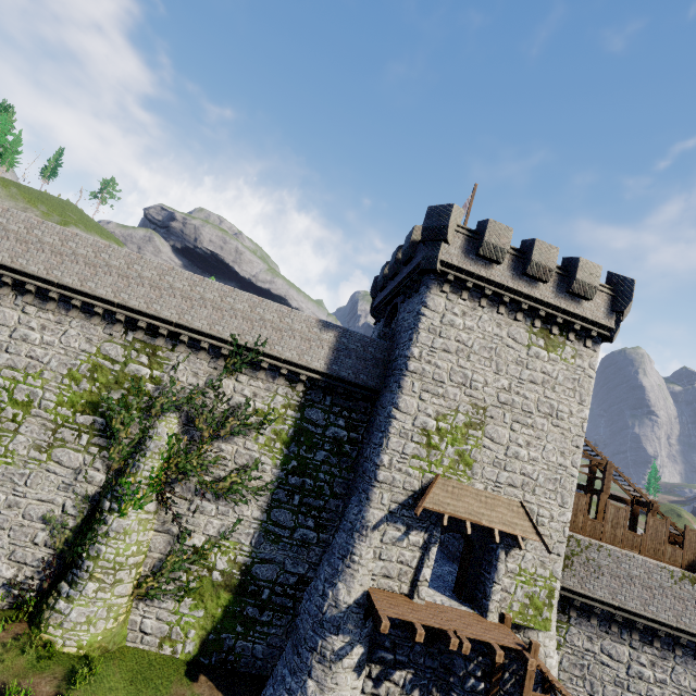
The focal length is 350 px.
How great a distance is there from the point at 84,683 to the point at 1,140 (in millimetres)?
77070

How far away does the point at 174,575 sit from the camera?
15562mm

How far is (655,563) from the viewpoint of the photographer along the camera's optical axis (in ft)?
57.8

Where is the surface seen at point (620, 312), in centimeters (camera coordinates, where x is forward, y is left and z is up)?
(1755, -1374, 178)

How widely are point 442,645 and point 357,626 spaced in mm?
4255

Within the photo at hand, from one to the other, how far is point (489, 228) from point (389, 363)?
8030 mm

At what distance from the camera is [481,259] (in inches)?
658

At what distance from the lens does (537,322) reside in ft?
56.5

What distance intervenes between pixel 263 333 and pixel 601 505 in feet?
68.6

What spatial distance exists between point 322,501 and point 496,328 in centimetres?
1201

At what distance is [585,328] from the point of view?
17.5 meters

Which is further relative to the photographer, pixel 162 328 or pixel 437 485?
pixel 162 328

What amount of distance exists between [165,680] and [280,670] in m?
4.63

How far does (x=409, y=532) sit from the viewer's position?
1477cm

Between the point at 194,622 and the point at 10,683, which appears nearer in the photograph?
the point at 10,683

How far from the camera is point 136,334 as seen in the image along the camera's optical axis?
1650 cm

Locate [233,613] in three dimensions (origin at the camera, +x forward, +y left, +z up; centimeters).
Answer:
(1577, 520, -1205)

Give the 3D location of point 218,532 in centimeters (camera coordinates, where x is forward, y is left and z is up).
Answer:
(1612, 602, -854)

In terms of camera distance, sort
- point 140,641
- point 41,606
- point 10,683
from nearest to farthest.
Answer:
point 10,683
point 41,606
point 140,641

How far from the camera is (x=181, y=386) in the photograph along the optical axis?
16688 millimetres

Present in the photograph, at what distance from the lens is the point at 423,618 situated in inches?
514

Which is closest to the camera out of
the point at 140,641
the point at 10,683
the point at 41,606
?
the point at 10,683

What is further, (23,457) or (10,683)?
(23,457)
